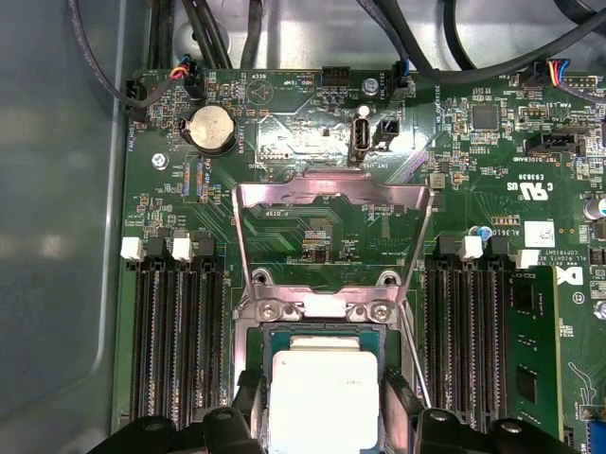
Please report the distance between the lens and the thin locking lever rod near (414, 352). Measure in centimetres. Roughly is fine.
15
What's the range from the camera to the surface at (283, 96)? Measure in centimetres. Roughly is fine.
17
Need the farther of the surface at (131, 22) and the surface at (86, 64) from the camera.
surface at (131, 22)
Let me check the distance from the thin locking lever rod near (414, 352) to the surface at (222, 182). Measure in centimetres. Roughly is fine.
11
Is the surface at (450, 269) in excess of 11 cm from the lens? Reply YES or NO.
YES.
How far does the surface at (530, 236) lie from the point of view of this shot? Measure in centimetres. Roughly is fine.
16
